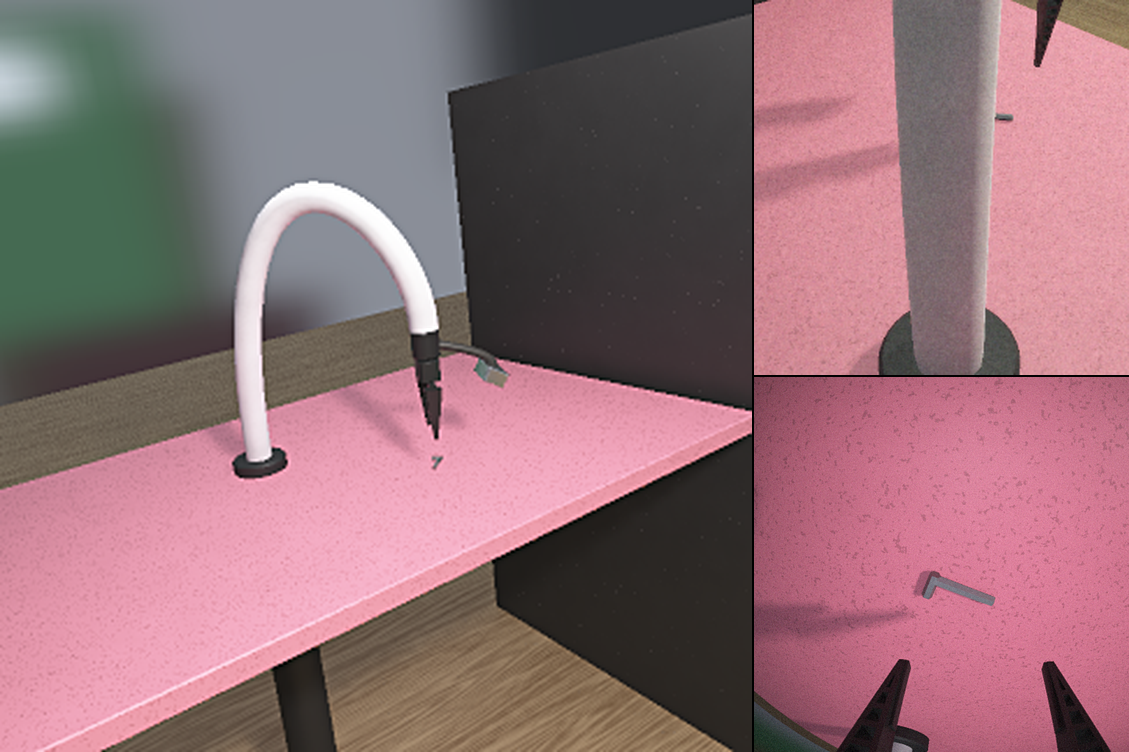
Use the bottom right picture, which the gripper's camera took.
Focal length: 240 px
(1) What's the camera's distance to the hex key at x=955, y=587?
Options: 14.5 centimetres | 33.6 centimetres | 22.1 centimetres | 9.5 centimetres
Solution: 14.5 centimetres
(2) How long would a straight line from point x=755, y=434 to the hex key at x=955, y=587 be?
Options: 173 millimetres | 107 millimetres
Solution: 173 millimetres
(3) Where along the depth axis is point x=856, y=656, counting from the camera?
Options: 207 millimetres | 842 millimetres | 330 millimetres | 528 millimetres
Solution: 207 millimetres
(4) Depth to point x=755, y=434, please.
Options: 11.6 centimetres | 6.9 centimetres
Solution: 11.6 centimetres
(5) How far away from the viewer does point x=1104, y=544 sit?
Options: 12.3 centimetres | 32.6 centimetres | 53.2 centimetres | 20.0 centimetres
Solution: 12.3 centimetres
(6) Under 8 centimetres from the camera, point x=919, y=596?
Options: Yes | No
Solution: No
